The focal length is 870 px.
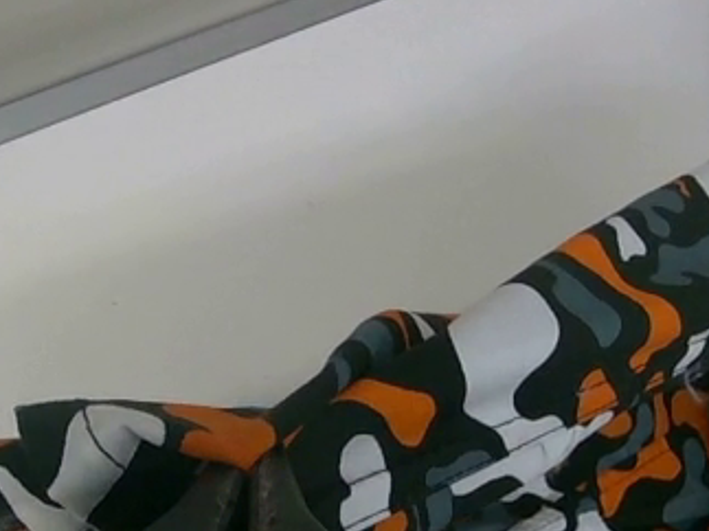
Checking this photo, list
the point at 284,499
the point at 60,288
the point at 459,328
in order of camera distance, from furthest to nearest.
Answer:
1. the point at 60,288
2. the point at 459,328
3. the point at 284,499

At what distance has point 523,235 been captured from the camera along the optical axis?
20.56 inches

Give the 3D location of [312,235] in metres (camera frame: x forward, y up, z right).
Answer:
(0.481, 0.016, -0.024)

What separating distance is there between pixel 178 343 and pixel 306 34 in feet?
0.71

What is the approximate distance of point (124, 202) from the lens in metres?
0.46

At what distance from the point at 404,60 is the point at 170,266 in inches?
8.17

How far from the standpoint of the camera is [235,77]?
0.51m

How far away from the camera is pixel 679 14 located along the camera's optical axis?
0.64 meters

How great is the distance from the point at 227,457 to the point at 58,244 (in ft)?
1.11

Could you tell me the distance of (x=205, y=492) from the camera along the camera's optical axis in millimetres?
110

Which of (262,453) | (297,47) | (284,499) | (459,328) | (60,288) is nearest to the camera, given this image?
(284,499)

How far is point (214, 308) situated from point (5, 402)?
11.4 cm

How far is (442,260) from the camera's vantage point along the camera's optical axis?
0.50 meters

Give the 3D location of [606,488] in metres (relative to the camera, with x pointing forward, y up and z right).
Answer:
(0.430, -0.111, 0.125)

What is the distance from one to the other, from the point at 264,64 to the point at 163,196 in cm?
11.0

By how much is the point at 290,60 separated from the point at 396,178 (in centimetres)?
9.6

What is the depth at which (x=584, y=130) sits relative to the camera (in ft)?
1.88

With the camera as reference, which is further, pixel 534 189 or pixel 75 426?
pixel 534 189

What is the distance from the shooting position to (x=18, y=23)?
1.402 feet

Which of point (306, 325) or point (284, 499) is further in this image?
point (306, 325)

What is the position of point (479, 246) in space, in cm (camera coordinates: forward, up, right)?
(51.0, 1.0, 7.1)

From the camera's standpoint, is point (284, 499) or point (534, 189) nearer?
point (284, 499)

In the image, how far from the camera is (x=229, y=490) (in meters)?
0.11
